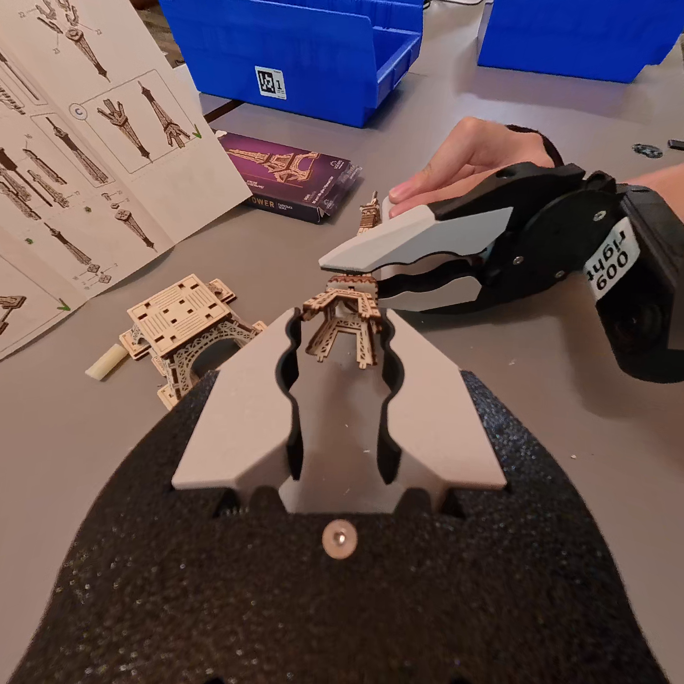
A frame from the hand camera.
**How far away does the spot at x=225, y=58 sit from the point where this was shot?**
37.4 cm.

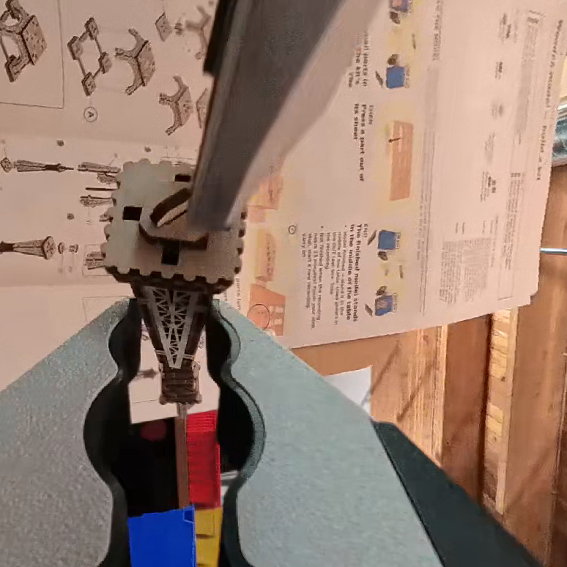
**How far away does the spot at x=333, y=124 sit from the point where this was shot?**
47.1 cm.

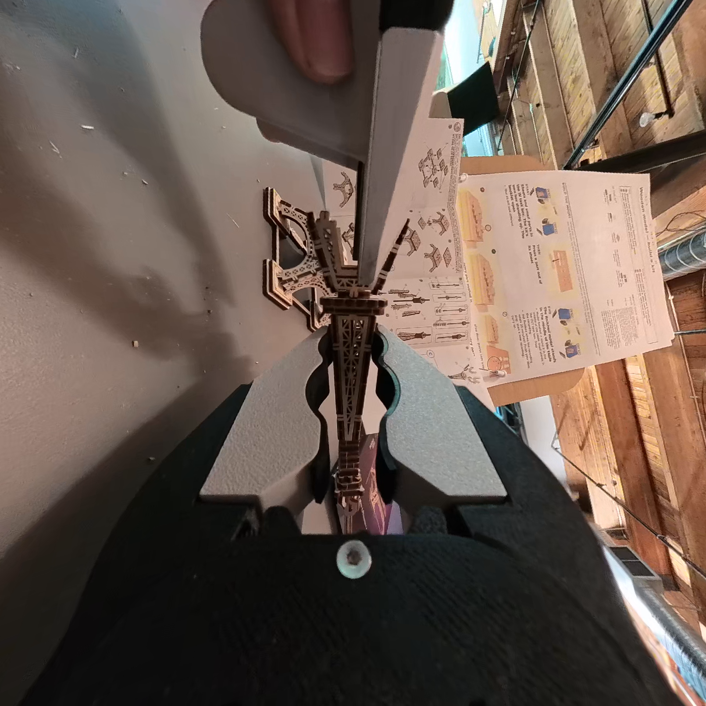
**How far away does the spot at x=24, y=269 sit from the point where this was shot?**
7.4 cm.

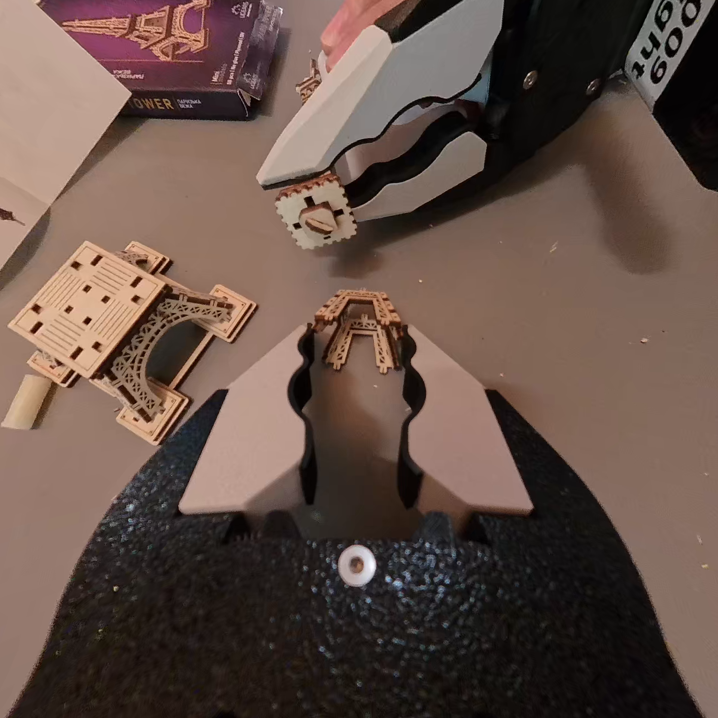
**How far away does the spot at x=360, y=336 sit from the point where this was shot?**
15.8 cm.

